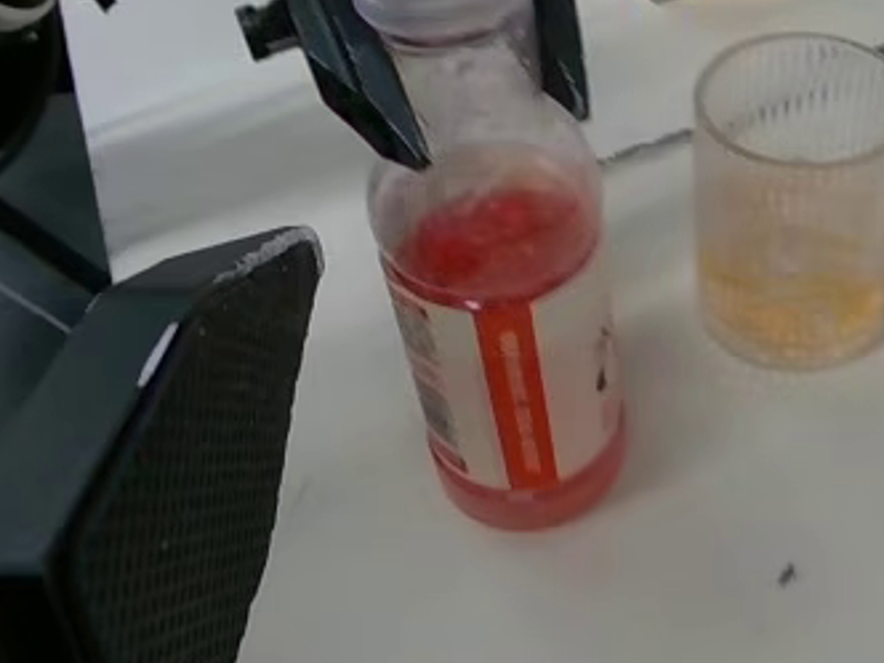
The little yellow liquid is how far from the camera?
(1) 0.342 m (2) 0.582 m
1
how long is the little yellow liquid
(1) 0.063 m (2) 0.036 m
1
